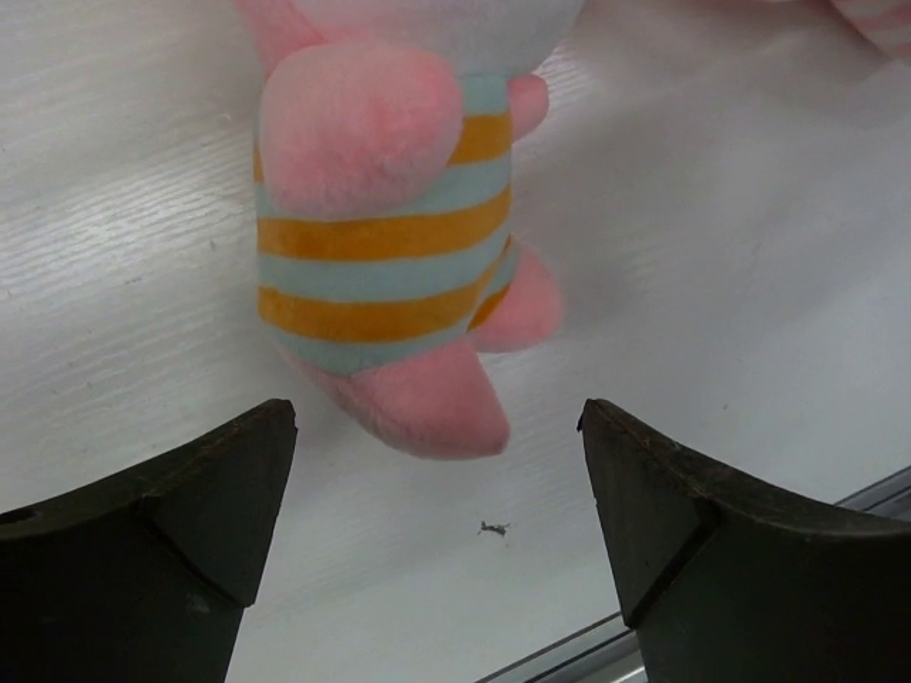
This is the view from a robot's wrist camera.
Query: The gripper needs to line up with the orange-striped toy at <377, 256>; what side-to-side move does that take in centimetres? Round it. Answer in JSON. Use signs: + is right.
Result: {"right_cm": -1}
